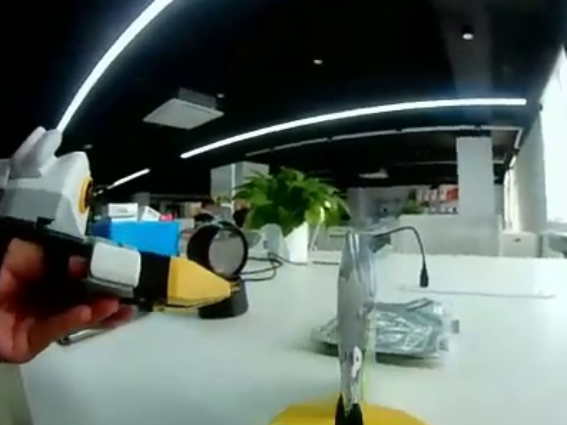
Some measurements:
- less depth (the spot at 477,378 vs the spot at 473,119): spot at 477,378
- closer one (the spot at 404,335, the spot at 480,83): spot at 404,335
- direct distance the spot at 299,221–the spot at 473,119 (mm): 4553
- lens-to-spot at 476,122 distance (mm): 4132
- the spot at 299,221 observed depth (mm): 956
